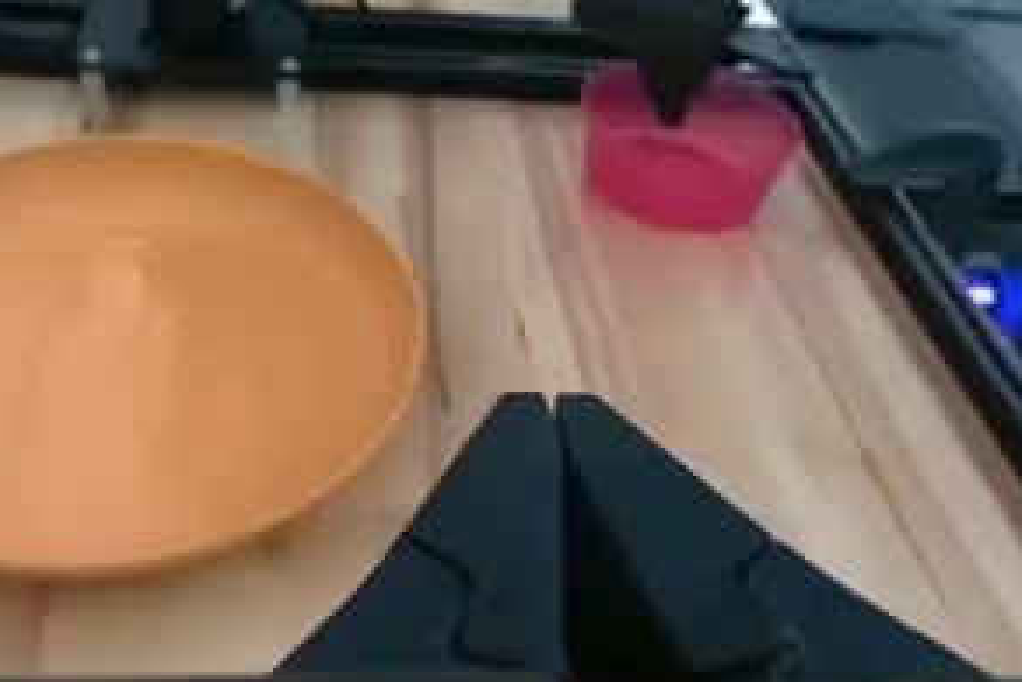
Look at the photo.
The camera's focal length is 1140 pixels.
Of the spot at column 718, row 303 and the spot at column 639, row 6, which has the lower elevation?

The spot at column 718, row 303.

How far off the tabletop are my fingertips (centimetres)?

25.8 cm.

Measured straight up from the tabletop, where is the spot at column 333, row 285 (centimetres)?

1.5 cm.

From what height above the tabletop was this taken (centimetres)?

33.8 cm.

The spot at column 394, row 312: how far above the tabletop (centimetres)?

2.6 cm.

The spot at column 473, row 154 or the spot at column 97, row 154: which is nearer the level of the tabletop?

The spot at column 473, row 154.

